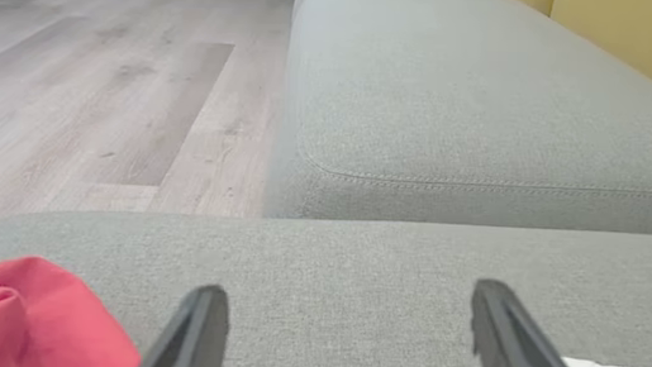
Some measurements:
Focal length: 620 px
<question>How far off is pixel (282,272) from whoever took this picture?</question>
<answer>0.36 meters.</answer>
<question>How long would a straight line from pixel (323,299) to pixel (193,46) be?</question>
<answer>2.15 meters.</answer>
<question>How far away from the viewer does pixel (8,58) sit?</question>
<answer>2.05 meters.</answer>
